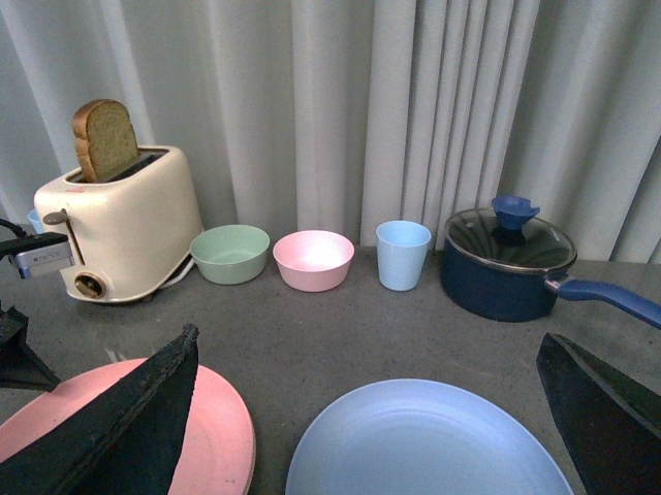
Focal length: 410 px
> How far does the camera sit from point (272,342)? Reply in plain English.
Roughly 49 cm.
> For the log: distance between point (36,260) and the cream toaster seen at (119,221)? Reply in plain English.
About 13 cm.
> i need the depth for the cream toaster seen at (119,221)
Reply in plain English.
Roughly 49 cm from the viewpoint.
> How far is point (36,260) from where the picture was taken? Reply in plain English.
Close to 37 cm.
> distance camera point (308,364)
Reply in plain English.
46 cm.
